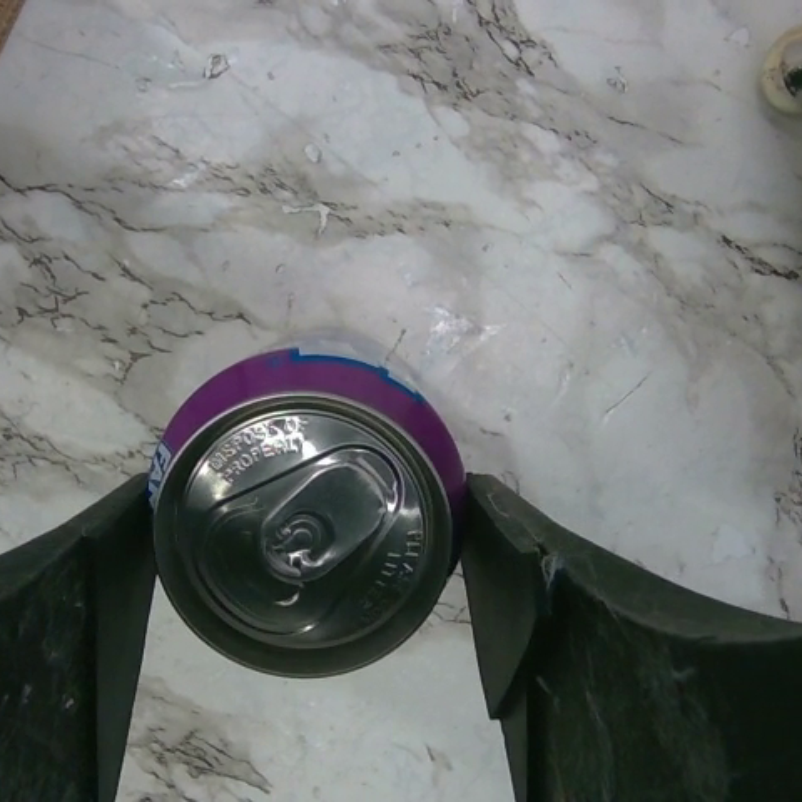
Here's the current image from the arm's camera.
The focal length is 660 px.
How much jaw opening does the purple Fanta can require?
6 cm
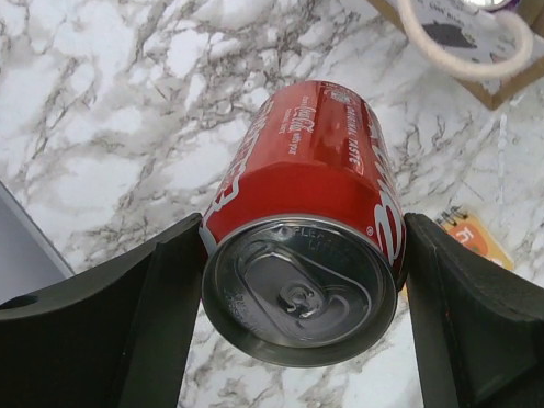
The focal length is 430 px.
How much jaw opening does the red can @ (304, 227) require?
6 cm
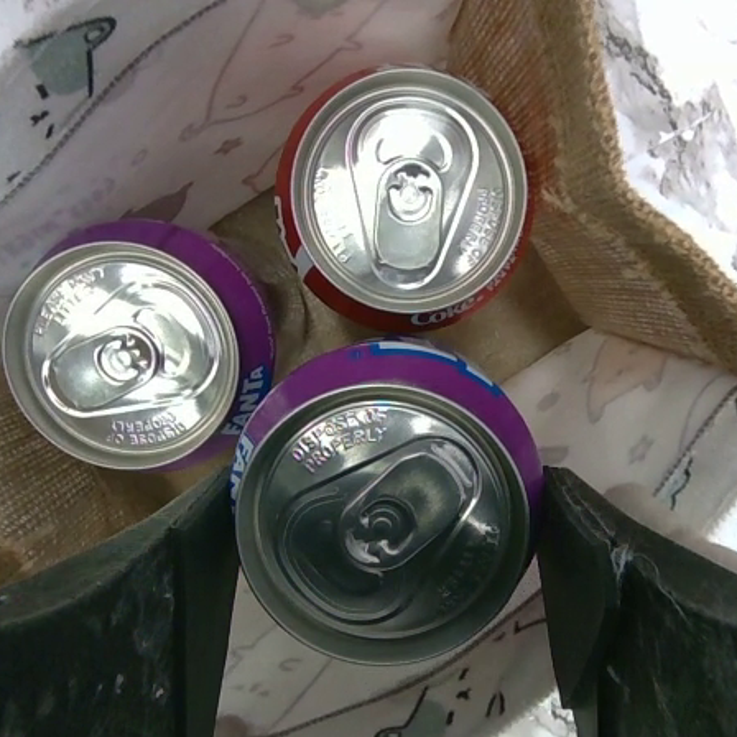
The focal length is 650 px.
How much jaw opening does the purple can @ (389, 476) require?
6 cm
